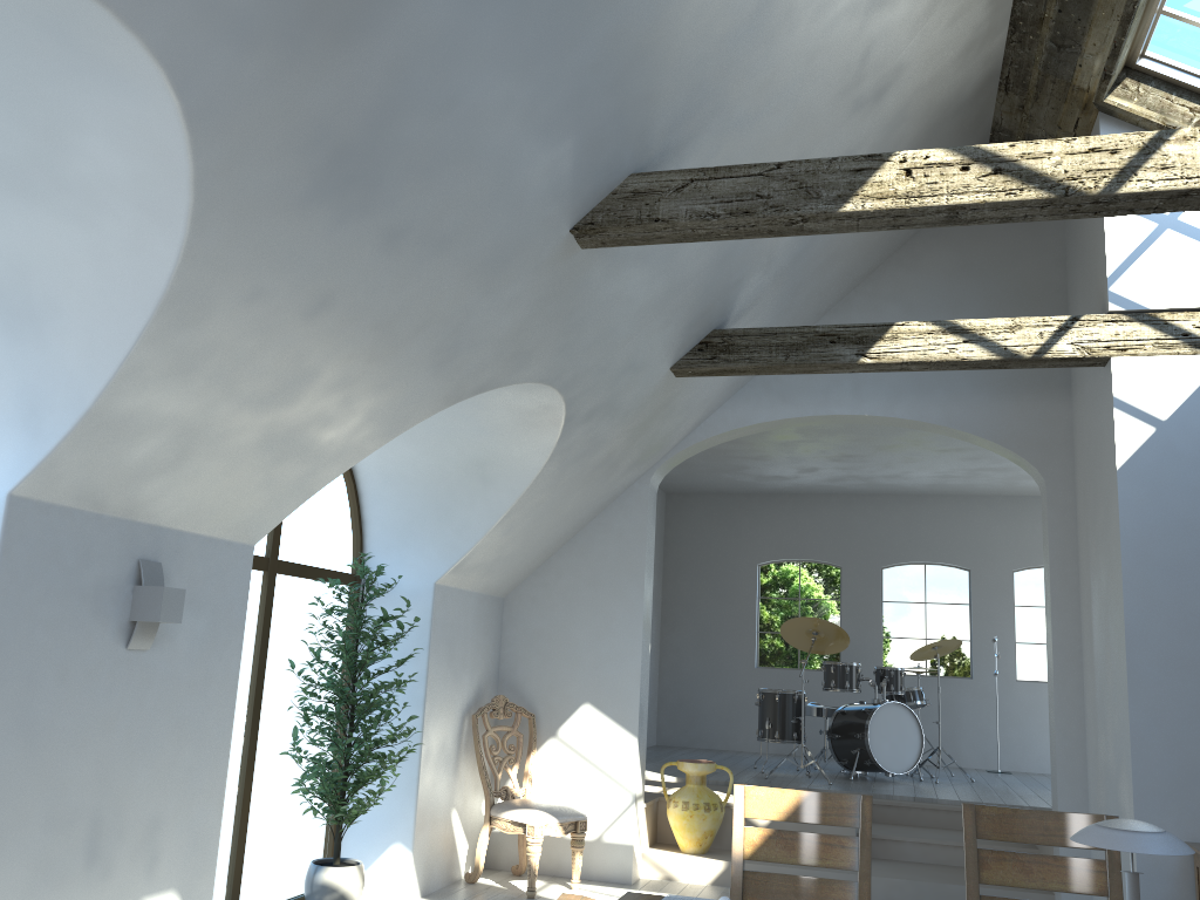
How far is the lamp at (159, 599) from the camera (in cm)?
382.6
